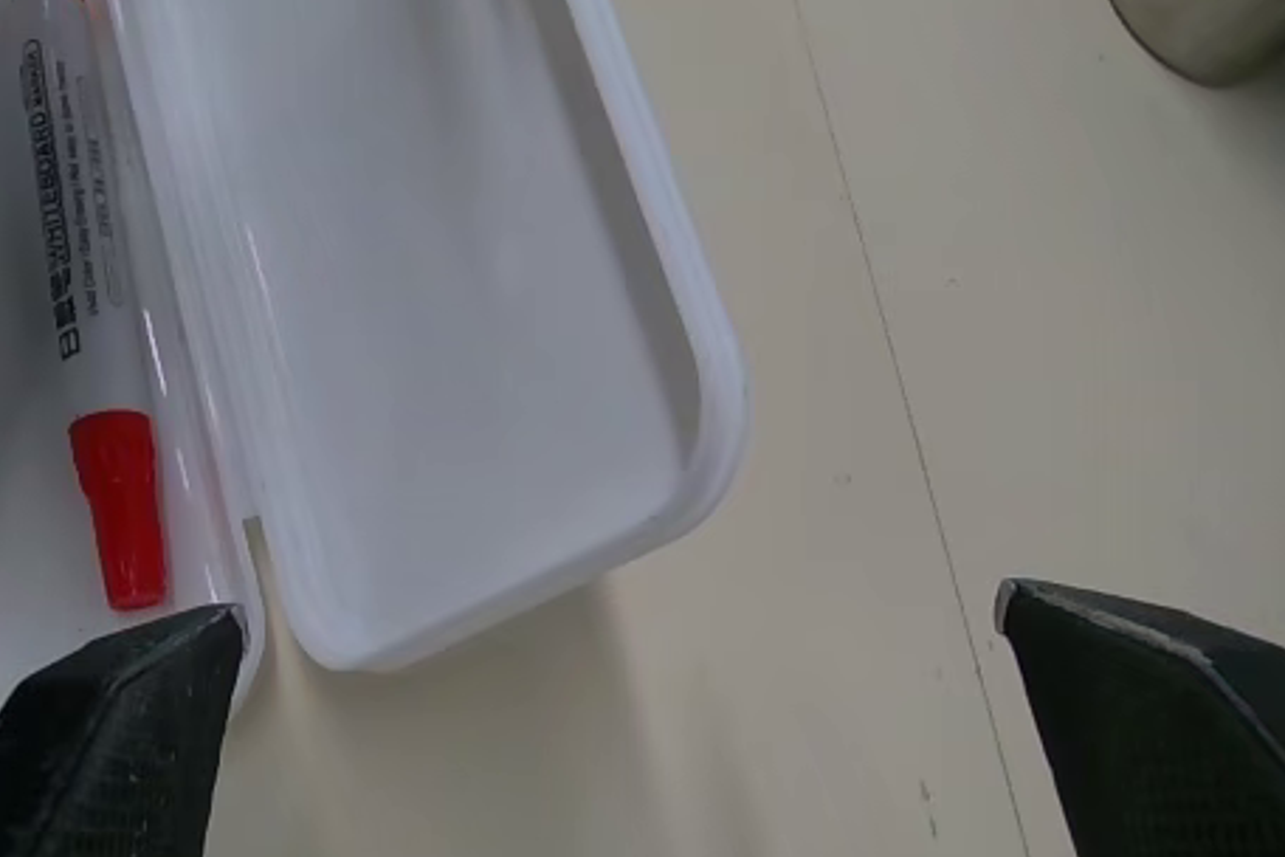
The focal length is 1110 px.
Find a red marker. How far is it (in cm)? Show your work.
Position in the image: (100, 334)
Endpoints: (47, 289), (126, 279)
Size in pixels = sqrt((126 - 47)^2 + (289 - 279)^2) = 80 px
True size: about 1.3 cm
Depth = focal length * true size / size in pixels = 1110 * 1.3 / 80 = 18.0 cm
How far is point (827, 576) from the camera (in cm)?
24.4
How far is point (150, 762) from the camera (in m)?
0.079
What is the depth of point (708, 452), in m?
0.127
